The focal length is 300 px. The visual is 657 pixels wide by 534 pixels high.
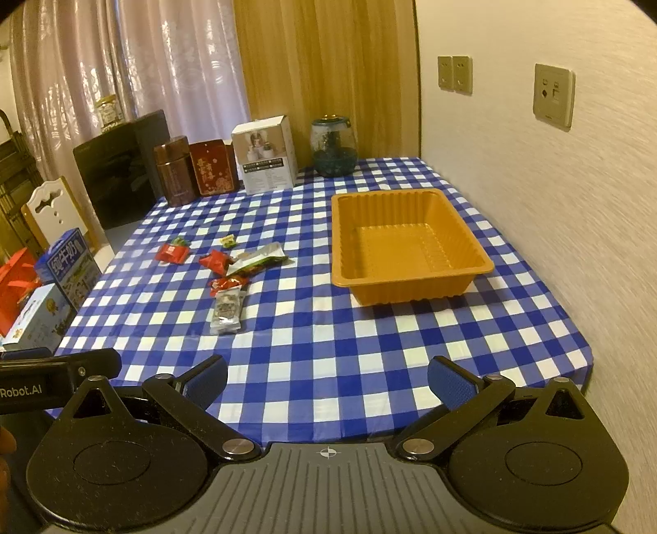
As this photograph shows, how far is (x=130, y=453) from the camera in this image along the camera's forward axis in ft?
0.15

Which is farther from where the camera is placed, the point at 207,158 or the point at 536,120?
the point at 207,158

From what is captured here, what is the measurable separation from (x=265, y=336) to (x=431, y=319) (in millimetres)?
224

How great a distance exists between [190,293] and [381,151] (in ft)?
2.34

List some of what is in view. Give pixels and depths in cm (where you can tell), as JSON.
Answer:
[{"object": "small yellow candy", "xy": [228, 240], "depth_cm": 60.3}, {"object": "silver-green pouch", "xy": [259, 258], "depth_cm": 52.0}, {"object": "small red packet", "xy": [229, 283], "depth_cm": 48.3}, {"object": "clear-wrapped snack", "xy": [226, 309]}, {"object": "empty orange tray", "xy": [480, 263], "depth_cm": 38.2}]

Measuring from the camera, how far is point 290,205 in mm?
714

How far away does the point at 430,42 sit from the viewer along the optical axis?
1.981 feet

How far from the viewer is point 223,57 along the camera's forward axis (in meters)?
1.25

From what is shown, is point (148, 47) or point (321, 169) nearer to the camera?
point (321, 169)

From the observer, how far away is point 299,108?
0.78 meters

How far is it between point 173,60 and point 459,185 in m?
1.65

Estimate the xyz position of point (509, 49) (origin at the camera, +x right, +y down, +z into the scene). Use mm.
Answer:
(309, -396, 334)

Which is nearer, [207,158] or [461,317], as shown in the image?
[461,317]

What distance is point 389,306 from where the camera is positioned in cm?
42.1

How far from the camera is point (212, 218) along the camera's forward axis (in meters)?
0.72

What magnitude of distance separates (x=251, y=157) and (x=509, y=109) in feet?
2.02

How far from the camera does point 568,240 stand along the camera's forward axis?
0.34 meters

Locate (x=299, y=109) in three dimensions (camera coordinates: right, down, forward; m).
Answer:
(-0.079, -0.505, 0.784)
